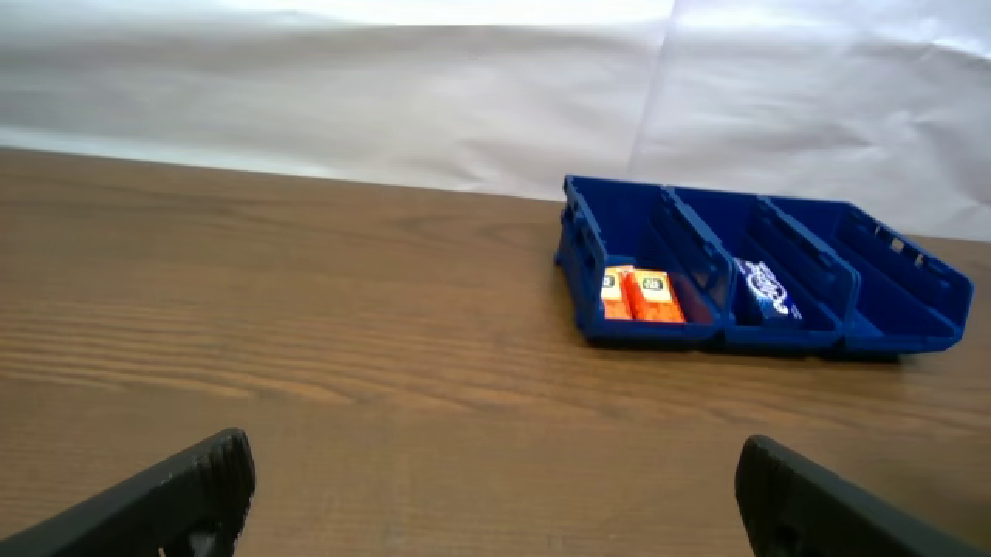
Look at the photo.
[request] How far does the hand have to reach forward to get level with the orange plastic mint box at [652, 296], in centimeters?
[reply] 29.2
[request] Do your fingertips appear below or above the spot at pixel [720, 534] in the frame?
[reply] above
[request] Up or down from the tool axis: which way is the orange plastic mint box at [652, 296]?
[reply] down
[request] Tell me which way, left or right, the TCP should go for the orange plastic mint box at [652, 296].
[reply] right
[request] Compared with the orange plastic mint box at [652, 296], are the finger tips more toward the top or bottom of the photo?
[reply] bottom
